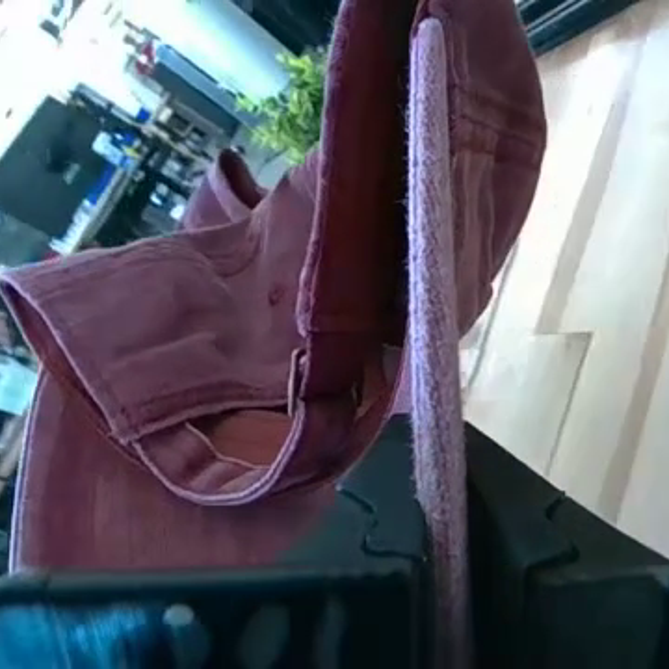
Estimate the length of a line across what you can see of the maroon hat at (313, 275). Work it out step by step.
Actual size ≈ 17.2 cm
Endpoints: (17, 514), (540, 93)
Size in pixels = sqrt((540 - 17)^2 + (514 - 93)^2) = 671 px
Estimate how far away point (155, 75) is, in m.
3.933
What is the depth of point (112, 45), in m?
3.836
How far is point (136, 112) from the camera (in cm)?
387.0
